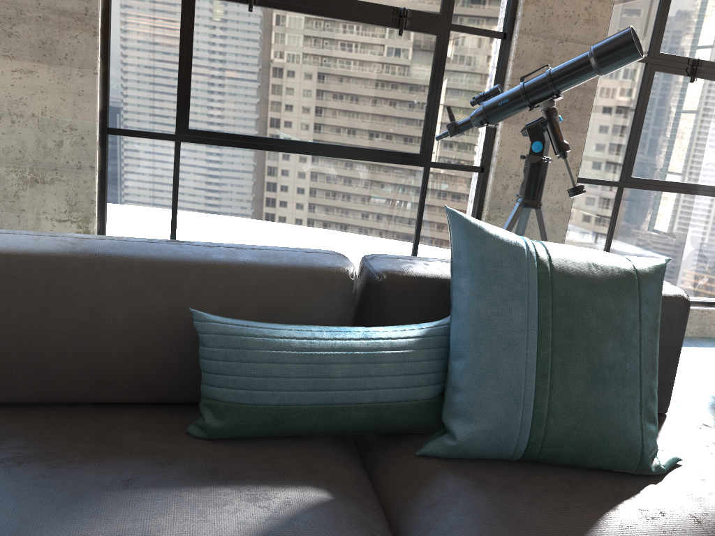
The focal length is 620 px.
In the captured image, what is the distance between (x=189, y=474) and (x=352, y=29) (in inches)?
86.7

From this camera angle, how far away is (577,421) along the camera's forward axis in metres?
1.17

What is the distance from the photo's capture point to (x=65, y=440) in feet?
3.66

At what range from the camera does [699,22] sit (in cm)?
311

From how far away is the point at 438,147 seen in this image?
2963 mm

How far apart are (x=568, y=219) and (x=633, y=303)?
1.98 meters

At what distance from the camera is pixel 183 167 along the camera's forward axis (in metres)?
2.71

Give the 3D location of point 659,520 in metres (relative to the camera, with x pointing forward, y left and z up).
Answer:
(1.08, -0.53, -0.44)

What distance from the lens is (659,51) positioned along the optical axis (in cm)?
310

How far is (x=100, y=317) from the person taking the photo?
3.94ft

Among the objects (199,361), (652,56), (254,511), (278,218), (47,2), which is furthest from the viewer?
(652,56)

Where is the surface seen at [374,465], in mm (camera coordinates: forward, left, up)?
(1236, -34, -395)

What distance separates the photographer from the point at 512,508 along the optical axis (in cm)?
106

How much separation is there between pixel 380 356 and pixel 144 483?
1.57 ft

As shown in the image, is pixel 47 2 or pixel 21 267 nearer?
pixel 21 267

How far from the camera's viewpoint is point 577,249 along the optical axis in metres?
1.32

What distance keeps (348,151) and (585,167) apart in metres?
1.26

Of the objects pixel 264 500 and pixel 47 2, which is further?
pixel 47 2

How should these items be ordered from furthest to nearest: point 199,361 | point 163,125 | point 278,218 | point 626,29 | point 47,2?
point 278,218 > point 163,125 > point 47,2 > point 626,29 > point 199,361

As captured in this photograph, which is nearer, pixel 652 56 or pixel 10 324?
pixel 10 324

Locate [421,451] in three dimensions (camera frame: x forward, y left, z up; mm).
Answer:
(1199, -124, -356)

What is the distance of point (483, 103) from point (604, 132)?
3.44 feet

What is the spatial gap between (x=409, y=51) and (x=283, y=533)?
2354 mm
